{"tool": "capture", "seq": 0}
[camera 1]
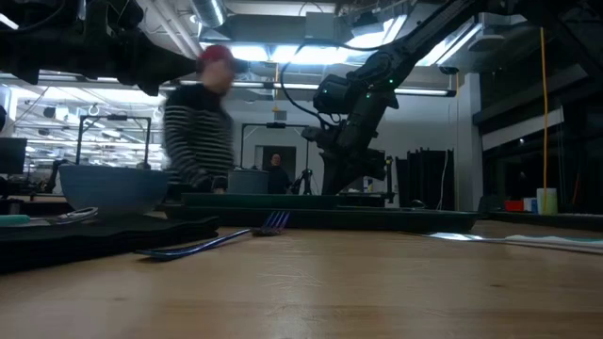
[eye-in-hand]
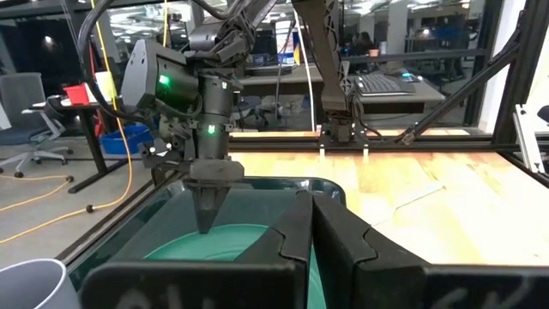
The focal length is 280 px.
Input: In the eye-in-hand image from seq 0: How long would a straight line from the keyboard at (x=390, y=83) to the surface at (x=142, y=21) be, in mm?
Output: 3472 mm.
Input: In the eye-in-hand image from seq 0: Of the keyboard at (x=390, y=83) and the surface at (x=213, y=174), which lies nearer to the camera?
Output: The surface at (x=213, y=174).
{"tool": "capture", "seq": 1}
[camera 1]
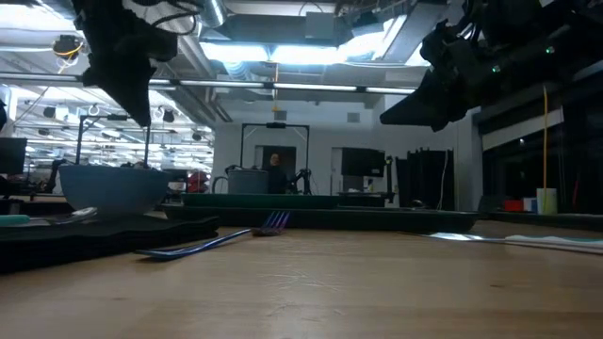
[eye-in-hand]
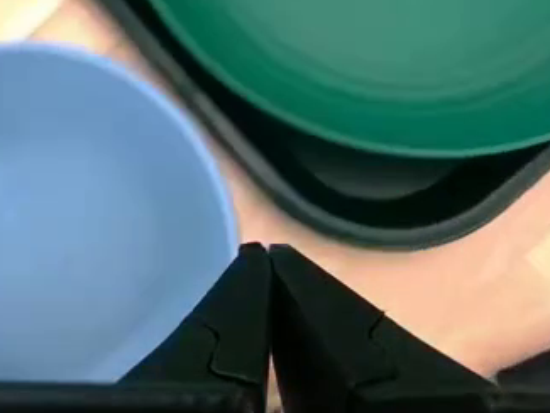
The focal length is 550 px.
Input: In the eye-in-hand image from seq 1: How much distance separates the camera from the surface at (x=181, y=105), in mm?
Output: 237 mm.
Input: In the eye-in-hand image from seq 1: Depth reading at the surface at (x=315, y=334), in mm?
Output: 71 mm.
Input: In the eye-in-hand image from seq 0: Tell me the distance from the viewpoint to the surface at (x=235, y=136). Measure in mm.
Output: 847 mm.
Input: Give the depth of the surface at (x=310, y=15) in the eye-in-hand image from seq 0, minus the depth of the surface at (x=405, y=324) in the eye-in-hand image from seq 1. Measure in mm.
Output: 276 mm.
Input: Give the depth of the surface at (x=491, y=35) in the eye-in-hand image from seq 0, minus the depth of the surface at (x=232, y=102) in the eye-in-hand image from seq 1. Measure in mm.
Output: 2819 mm.
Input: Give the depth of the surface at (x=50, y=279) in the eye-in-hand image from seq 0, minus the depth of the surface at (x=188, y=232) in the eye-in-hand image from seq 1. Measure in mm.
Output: 56 mm.
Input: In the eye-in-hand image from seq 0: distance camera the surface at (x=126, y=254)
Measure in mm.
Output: 401 mm.
